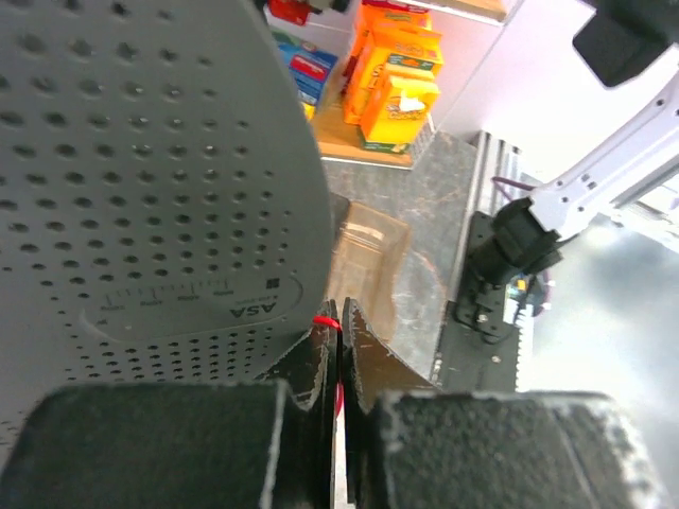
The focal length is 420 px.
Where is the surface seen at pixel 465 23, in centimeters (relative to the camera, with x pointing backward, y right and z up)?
(-63.6, 18.4, 35.8)

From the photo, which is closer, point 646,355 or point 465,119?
point 646,355

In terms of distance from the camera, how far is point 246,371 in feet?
0.402

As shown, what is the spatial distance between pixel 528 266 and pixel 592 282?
0.759 ft

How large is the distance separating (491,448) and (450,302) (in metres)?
0.545

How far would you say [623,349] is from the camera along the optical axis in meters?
0.611

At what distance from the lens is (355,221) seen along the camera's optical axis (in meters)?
0.527

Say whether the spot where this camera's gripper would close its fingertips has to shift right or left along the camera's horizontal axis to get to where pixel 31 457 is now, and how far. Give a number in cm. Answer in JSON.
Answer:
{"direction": "left", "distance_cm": 2.1}

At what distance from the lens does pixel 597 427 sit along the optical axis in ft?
0.104

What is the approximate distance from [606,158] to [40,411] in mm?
473

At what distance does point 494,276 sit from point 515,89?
34.9cm

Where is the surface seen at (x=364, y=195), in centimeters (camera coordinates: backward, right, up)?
(-60.2, 2.6, 8.6)

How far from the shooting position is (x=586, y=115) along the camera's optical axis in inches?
27.66

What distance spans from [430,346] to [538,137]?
0.477m

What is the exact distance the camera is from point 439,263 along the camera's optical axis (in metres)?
0.585

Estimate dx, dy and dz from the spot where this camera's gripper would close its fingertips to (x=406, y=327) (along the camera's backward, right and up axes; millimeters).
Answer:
(-369, 78, -70)

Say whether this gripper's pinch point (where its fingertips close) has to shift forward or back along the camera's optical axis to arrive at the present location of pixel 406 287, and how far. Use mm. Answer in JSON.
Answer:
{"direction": "forward", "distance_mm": 399}

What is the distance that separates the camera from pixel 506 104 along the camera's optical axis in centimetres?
72.4

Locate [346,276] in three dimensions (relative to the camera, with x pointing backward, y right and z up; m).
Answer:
(-0.525, 0.000, -0.026)

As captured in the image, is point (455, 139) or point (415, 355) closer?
point (415, 355)

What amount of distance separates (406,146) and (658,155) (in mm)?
332

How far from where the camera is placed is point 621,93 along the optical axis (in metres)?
0.661

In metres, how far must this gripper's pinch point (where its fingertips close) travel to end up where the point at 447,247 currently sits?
0.480

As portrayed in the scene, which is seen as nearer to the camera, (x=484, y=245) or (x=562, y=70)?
(x=484, y=245)

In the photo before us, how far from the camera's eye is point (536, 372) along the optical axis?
1.783 feet

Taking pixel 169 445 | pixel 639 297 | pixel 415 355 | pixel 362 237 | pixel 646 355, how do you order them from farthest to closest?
pixel 639 297 > pixel 646 355 > pixel 362 237 > pixel 415 355 > pixel 169 445

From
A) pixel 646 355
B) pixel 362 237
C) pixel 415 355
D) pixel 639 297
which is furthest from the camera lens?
pixel 639 297
